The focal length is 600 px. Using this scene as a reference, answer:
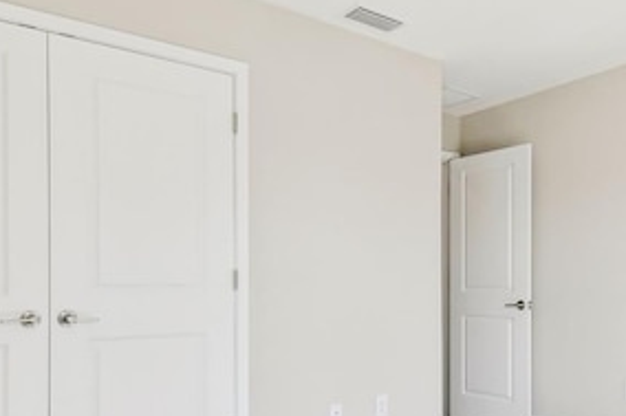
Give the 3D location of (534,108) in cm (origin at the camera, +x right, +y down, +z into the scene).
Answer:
(162, -70, 427)

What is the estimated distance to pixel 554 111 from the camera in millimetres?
4127

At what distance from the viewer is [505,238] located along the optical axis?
4.09 m

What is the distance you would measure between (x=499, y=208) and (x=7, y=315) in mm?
3096

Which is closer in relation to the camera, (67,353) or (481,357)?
(67,353)

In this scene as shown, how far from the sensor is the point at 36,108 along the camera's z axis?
2.52m

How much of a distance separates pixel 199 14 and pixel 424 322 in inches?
78.5

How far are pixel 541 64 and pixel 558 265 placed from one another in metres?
1.33

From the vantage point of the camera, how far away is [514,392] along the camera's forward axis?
153 inches

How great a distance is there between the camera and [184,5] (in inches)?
115

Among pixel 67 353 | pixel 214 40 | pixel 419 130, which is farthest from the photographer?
pixel 419 130

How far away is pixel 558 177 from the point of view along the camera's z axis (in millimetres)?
4035

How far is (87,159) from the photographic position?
259cm

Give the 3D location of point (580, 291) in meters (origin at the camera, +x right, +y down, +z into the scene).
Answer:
(1.82, 0.56, 3.77)

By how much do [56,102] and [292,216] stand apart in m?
1.10

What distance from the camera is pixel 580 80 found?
13.0ft

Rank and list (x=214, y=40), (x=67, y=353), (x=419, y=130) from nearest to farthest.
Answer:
(x=67, y=353), (x=214, y=40), (x=419, y=130)

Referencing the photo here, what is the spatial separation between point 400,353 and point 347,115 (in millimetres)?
1358

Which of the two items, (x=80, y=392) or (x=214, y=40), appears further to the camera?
(x=214, y=40)

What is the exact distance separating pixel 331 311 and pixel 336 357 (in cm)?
25

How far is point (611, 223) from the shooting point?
12.0 feet

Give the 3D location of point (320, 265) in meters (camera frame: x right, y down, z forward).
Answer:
(0.06, 0.31, 3.12)

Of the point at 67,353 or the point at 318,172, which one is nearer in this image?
the point at 67,353
